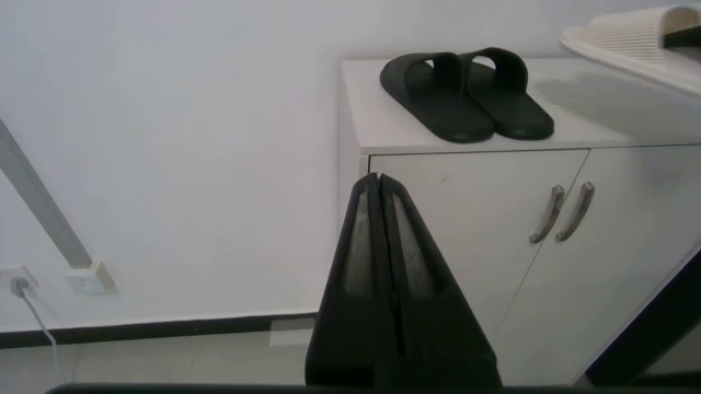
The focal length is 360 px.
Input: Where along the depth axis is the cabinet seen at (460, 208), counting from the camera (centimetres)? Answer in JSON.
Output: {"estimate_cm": 35.6}
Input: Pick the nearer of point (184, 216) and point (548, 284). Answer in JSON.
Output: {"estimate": "point (548, 284)"}
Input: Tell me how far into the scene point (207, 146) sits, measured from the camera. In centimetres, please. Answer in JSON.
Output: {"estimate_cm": 54.7}
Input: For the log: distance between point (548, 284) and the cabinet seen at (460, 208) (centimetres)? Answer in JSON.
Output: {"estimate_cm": 20.8}
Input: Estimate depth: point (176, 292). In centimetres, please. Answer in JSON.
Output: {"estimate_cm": 73.5}
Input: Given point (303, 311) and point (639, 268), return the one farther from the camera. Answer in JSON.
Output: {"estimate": "point (303, 311)"}
